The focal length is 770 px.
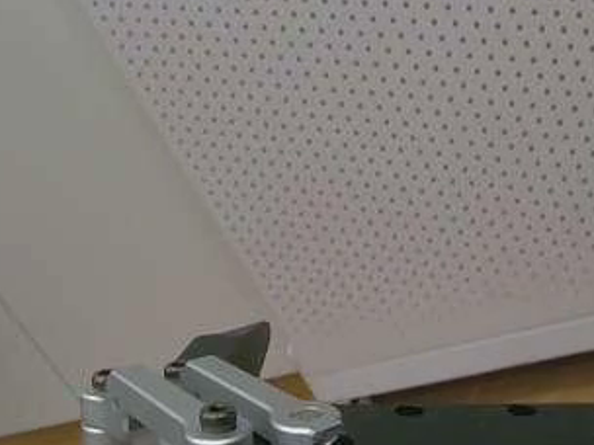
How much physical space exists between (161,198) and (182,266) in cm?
9.7

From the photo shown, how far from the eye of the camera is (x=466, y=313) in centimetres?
81.3

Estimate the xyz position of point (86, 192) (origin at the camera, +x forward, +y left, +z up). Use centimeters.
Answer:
(97.4, 25.0, 3.8)

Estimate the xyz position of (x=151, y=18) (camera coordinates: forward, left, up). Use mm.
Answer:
(755, 139, 198)

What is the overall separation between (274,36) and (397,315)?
332mm

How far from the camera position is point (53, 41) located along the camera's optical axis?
2.849 feet

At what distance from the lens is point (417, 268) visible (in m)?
0.803

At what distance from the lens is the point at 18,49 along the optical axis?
2.933 feet

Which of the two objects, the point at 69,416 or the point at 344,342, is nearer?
the point at 344,342

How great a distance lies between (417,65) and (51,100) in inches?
17.78

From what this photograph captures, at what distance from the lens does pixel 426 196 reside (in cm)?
75.2

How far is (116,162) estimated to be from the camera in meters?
0.931

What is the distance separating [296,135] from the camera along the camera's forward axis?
0.768 metres

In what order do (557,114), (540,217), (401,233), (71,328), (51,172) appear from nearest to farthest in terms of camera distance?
(557,114) → (540,217) → (401,233) → (51,172) → (71,328)

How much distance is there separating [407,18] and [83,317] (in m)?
0.660

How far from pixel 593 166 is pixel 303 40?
11.48 inches

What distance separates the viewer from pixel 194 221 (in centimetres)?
93.5

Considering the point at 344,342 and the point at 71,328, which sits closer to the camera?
the point at 344,342

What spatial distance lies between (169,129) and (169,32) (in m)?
0.109

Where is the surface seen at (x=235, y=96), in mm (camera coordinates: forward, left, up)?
(770, 59, 125)

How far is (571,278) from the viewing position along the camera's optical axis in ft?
2.443

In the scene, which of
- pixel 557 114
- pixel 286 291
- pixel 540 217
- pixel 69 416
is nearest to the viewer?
pixel 557 114

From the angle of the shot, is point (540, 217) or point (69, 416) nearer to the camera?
point (540, 217)
